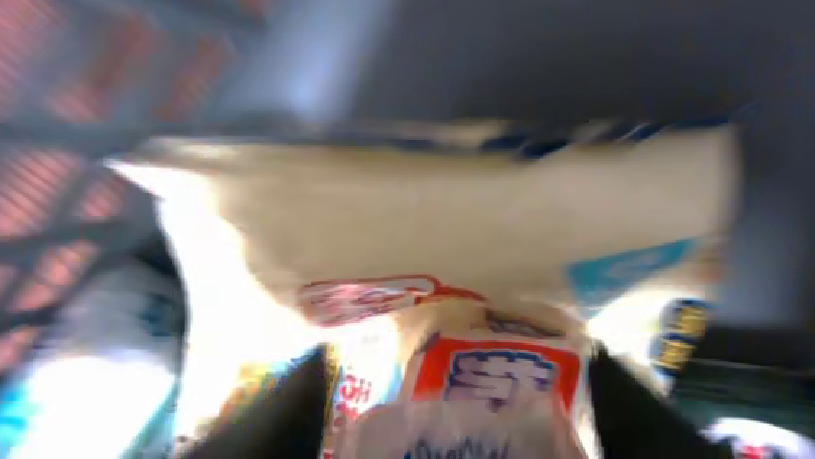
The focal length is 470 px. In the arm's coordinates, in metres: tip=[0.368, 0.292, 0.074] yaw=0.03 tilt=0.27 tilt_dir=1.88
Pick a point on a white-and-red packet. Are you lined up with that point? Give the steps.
White-and-red packet: pixel (450, 228)
Where the gripper would land: (463, 282)
Error right in the image ≈ -0.001 m
Error up in the image ≈ 0.025 m
Image right, in the arm's axes = (cos(yaw), sin(yaw)) = (cos(0.03), sin(0.03)) = (1.000, 0.030)
Image up, in the arm's axes = (-sin(yaw), cos(yaw)) = (-0.030, 1.000)
Move = error right * image right + error up * image up = -0.001 * (1.000, 0.030) + 0.025 * (-0.030, 1.000) = (-0.002, 0.025) m
Target = tip + move = (0.368, 0.292) + (-0.002, 0.025) = (0.366, 0.317) m
Length of the move = sqrt((-0.002)^2 + 0.025^2) = 0.025 m
Lined up (within 0.02 m)? 0.025 >= 0.02, so no
